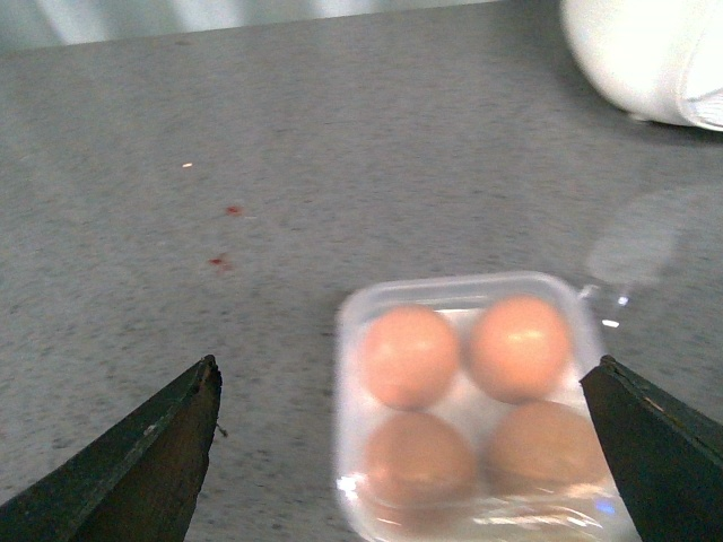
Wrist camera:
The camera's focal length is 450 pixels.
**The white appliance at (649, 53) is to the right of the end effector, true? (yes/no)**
Yes

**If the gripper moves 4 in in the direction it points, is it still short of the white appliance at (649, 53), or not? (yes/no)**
Yes

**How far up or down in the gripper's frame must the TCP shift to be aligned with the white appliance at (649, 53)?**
2.0 in up

